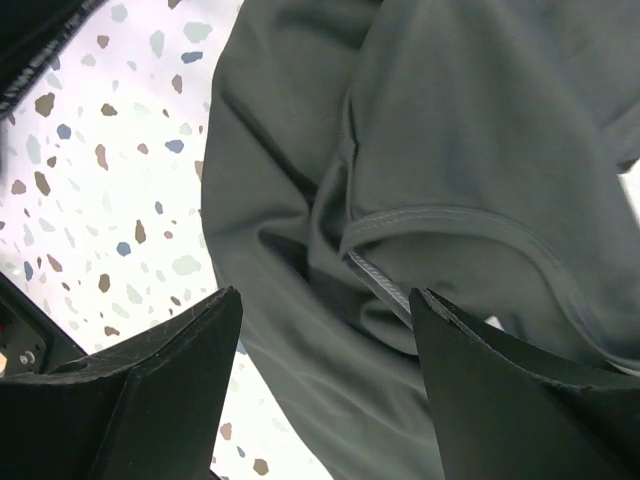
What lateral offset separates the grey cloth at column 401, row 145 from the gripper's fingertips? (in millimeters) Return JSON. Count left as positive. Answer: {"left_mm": -32}
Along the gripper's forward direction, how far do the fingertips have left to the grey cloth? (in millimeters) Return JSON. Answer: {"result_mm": 55}
